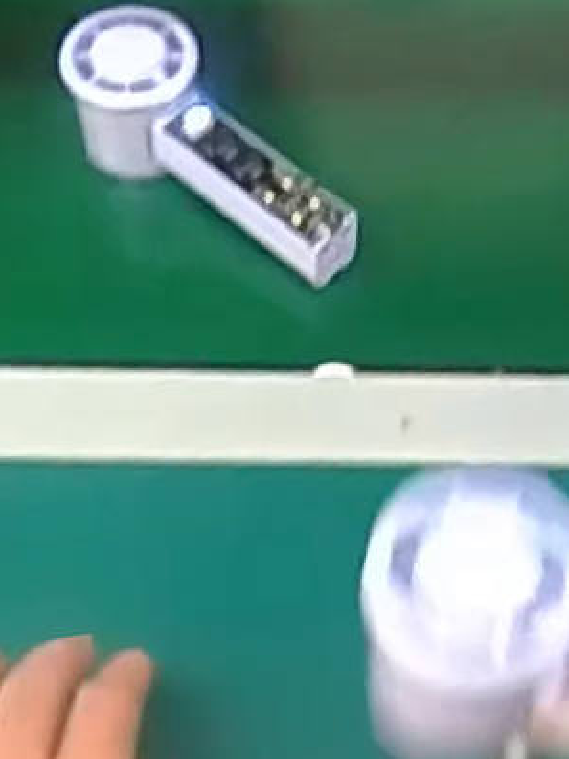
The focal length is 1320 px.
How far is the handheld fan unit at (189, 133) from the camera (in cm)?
56.9
